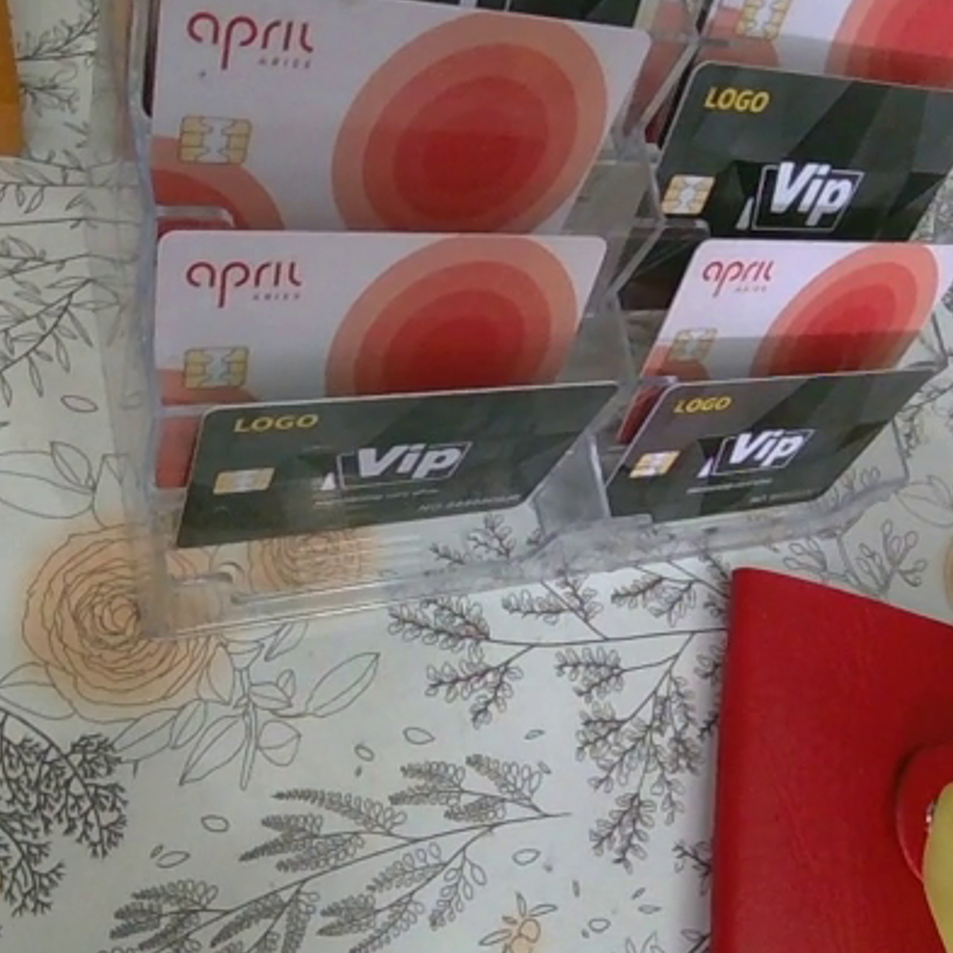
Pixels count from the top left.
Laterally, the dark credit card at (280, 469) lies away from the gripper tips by 0.033 m left.
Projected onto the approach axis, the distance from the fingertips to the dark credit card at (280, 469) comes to 0.099 m.
